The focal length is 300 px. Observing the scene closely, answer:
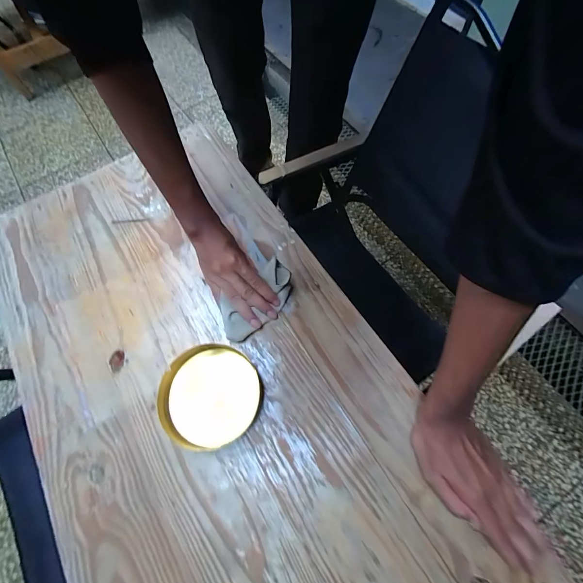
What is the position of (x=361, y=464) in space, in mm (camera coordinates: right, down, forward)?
(92, 227, 396)

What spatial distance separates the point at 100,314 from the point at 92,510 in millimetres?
273

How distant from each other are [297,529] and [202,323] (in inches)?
12.10

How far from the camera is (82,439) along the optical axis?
42.5cm

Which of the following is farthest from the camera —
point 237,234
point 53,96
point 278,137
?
point 53,96

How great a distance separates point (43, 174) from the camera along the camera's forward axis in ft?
4.33

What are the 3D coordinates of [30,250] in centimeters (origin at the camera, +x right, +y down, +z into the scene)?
(-47.9, -7.6, 55.4)

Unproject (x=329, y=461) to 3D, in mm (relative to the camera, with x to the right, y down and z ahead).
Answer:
(51, 226, 400)

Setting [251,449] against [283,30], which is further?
[283,30]

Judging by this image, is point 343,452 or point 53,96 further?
point 53,96

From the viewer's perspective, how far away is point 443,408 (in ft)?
1.14

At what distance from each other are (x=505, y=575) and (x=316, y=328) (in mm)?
360

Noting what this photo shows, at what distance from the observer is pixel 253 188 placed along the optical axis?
1.937 feet

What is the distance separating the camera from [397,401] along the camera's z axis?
1.394ft

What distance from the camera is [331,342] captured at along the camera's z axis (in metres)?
0.46

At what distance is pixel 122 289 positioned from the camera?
0.51 m

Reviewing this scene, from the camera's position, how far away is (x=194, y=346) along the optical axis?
1.543 ft

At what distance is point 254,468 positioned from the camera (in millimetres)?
402

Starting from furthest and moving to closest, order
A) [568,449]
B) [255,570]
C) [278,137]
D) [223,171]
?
[278,137]
[568,449]
[223,171]
[255,570]

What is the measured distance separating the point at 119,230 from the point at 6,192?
1.18 m

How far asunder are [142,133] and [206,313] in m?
0.27

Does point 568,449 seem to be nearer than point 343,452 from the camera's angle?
No

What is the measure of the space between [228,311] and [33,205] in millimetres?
473
